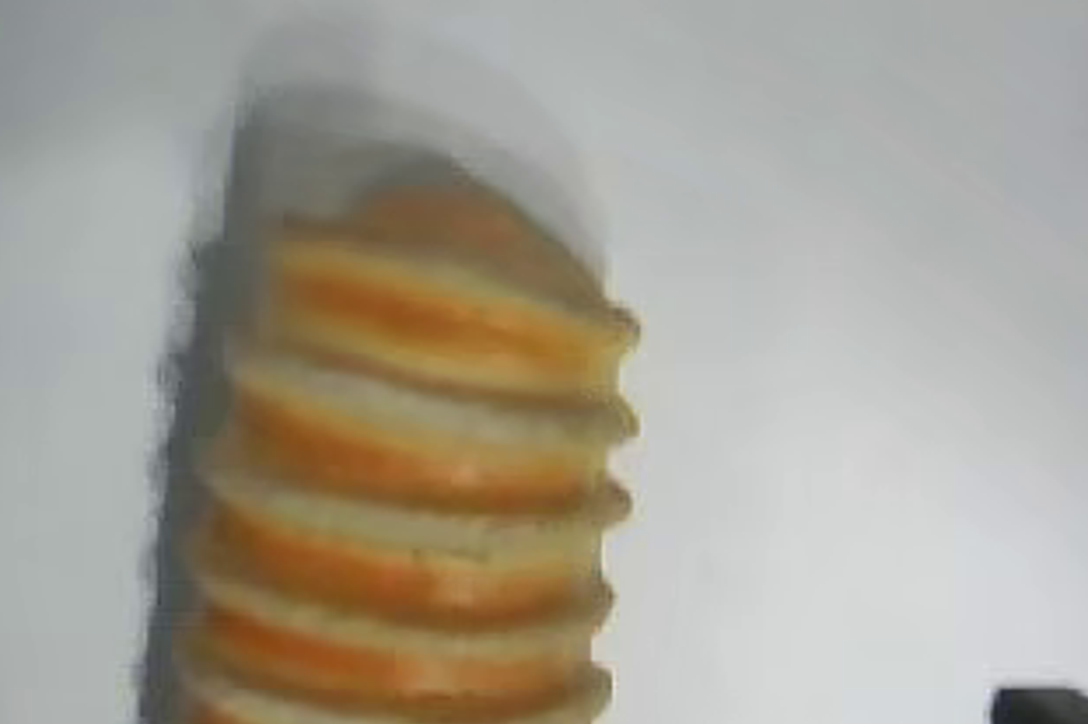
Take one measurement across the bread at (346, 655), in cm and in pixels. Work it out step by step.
True size ≈ 5.0 cm
Edge pixels: (184, 639), (605, 683)
Apparent size = √((605 - 184)² + (683 - 639)²) = 423 px
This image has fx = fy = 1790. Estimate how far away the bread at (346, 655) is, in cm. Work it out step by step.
Depth = focal length · true size / apparent size = 1790 · 5.0 / 423 = 21.2 cm
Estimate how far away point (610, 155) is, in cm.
22.1
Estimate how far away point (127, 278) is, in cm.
22.3
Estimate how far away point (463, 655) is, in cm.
19.8
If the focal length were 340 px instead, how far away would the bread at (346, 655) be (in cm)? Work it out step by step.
Depth = focal length · true size / apparent size = 340 · 5.0 / 423 = 4.0 cm
